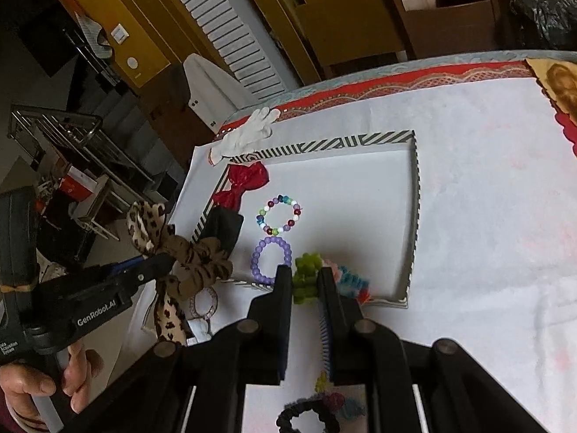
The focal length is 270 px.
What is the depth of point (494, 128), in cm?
30.9
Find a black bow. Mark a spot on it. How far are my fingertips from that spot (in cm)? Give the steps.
Where the fingertips would meet: at (302, 279), depth ~ 12.9 cm
Black bow: at (225, 232), depth ~ 38.8 cm
Ahead = object depth - fingertip depth = 38.8 - 12.9 = 25.9 cm
Right of the fingertips ~ -11.3 cm
Down from the fingertips ~ 0.4 cm
Distance = sqrt(ahead**2 + right**2 + down**2) = sqrt(25.9**2 + (-11.3)**2 + 0.4**2) = 28.3 cm
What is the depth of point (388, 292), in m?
0.26
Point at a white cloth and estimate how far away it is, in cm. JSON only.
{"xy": [509, 234], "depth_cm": 22.9}
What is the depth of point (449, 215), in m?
0.28
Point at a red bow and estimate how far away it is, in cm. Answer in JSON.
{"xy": [242, 184], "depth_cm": 45.2}
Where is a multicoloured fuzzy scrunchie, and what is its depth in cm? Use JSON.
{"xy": [308, 278], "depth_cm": 13.2}
